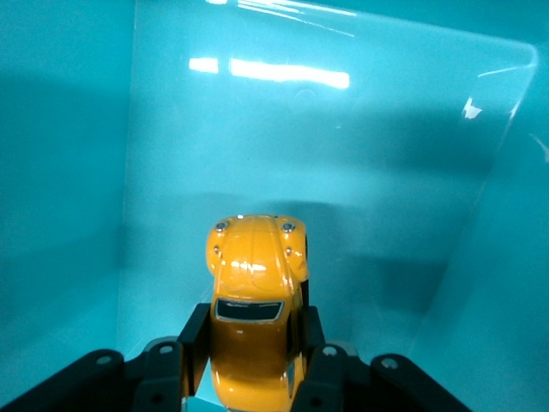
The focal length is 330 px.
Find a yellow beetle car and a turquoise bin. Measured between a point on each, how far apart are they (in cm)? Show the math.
Yellow beetle car: at (256, 252), depth ≈ 14.3 cm
Turquoise bin: at (386, 124), depth ≈ 19.0 cm
Difference across the image ≈ 9.9 cm
Depth difference = 19.0 - 14.3 = 4.7 cm
Total distance = sqrt(difference across the image^2 + depth difference^2) = sqrt(9.9^2 + 4.7^2) = 11.0 cm
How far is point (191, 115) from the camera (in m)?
0.211
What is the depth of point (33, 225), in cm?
16.8
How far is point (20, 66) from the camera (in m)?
0.142
